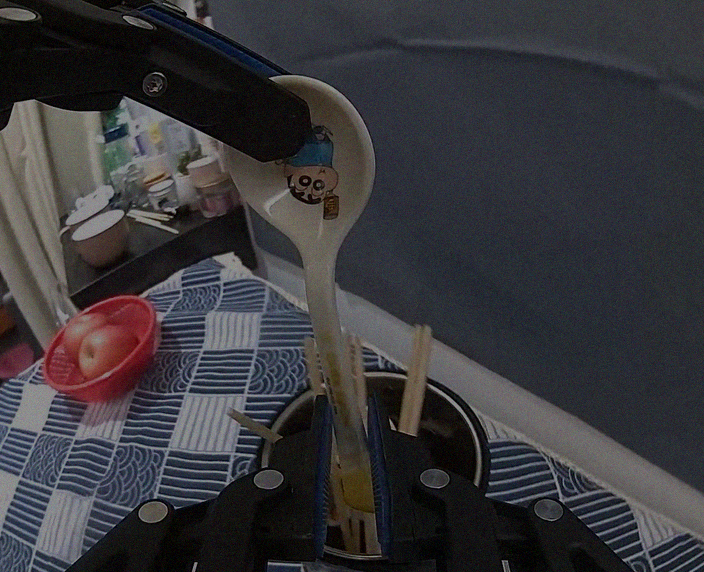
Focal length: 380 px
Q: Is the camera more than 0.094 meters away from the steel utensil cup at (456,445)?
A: Yes.
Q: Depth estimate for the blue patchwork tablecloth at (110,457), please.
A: Looking through the camera, the blue patchwork tablecloth at (110,457) is about 0.312 meters away.
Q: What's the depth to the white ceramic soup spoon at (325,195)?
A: The white ceramic soup spoon at (325,195) appears at a camera distance of 0.097 meters.
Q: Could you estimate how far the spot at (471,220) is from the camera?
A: The spot at (471,220) has a depth from the camera of 0.313 meters.
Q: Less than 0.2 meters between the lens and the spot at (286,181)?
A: Yes.
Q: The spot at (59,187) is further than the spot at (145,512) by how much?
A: In this image, the spot at (59,187) is behind the spot at (145,512) by roughly 0.763 meters.
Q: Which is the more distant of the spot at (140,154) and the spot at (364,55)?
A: For the spot at (140,154) versus the spot at (364,55), the deeper object is the spot at (140,154).
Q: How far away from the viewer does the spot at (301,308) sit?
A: Seen from the camera, the spot at (301,308) lies at a depth of 0.504 meters.
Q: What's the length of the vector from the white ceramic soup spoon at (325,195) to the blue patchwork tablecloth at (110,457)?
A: A straight line from the white ceramic soup spoon at (325,195) to the blue patchwork tablecloth at (110,457) would be 0.389 meters long.
